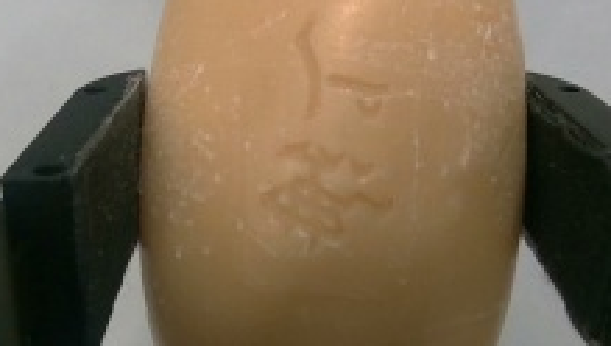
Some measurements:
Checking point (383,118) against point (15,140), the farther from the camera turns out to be point (15,140).
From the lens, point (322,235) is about 8.0 cm away.
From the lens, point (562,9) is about 18.5 cm away.
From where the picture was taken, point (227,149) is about 8.3 cm away.
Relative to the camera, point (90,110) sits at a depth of 8.7 cm.
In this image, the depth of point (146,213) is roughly 9.2 cm.
